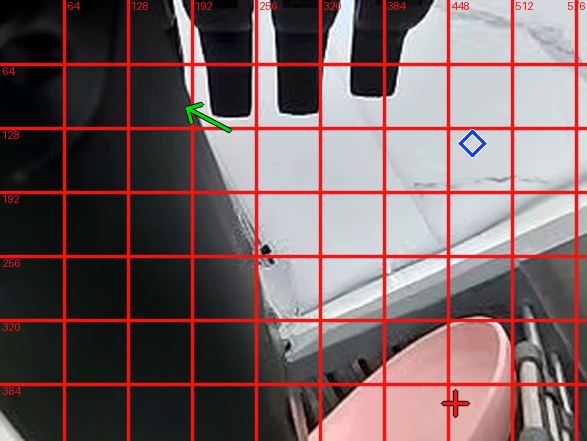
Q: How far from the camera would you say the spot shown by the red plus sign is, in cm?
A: 29.6
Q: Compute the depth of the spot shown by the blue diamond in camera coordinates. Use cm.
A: 50.0
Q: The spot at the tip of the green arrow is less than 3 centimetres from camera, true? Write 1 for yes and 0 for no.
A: 0
